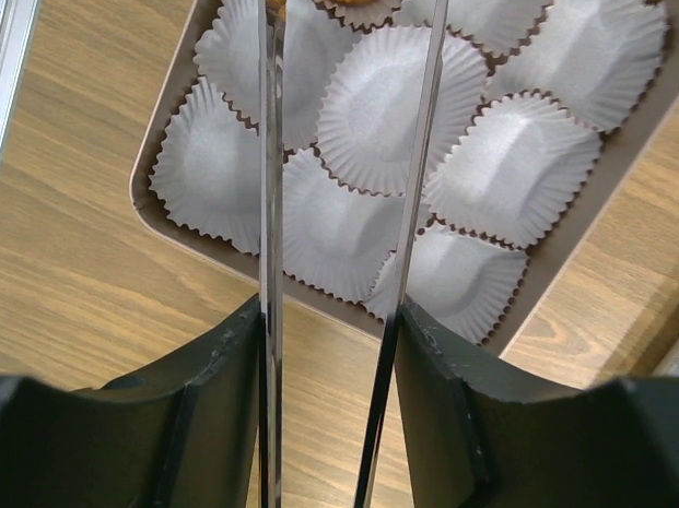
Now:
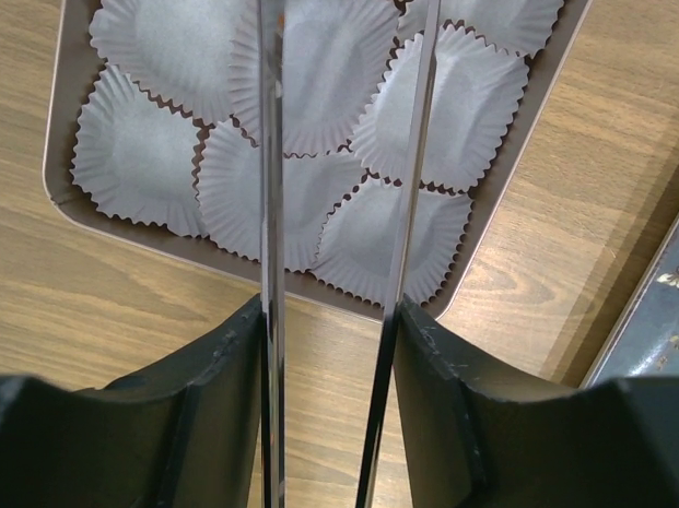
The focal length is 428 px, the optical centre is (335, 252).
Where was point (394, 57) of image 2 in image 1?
[479, 114]
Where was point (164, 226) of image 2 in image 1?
[229, 241]
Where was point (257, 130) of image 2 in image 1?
[333, 161]
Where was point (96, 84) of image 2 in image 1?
[188, 97]
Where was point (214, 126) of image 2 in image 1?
[294, 152]
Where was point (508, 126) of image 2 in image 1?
[576, 193]
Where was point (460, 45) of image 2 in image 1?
[535, 108]
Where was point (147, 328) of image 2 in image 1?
[183, 331]
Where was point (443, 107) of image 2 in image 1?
[510, 163]
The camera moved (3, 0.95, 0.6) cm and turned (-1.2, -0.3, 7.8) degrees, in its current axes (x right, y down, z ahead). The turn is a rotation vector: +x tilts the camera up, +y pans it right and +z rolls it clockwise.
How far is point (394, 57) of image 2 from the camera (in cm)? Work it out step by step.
Match in image 1: (479, 114)
Lens distortion: small
Corrected for the turn = (479, 114) rotated by (1.2, 0.3, -7.8) degrees = (462, 85)
Shift in x = 462 - 394 = 68 px
Pixels from centre = 462 - 335 = 127 px
Depth = (focal length · move right - pixels from centre · move ahead) / shift = (428 · 3 - 127 · 0.6) / 68 = (1284 - 76.2) / 68 = 1207.8 / 68 = 17.8 cm
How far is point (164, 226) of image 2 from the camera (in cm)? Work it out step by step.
Match in image 1: (229, 241)
Lens distortion: small
Corrected for the turn = (229, 241) rotated by (1.2, 0.3, -7.8) degrees = (230, 246)
Shift in x = 230 - 164 = 66 px
Pixels from centre = 230 - 335 = -105 px
Depth = (focal length · move right - pixels from centre · move ahead) / shift = (428 · 3 - (-105) · 0.6) / 66 = (1284 - (-63)) / 66 = 1347 / 66 = 20.4 cm
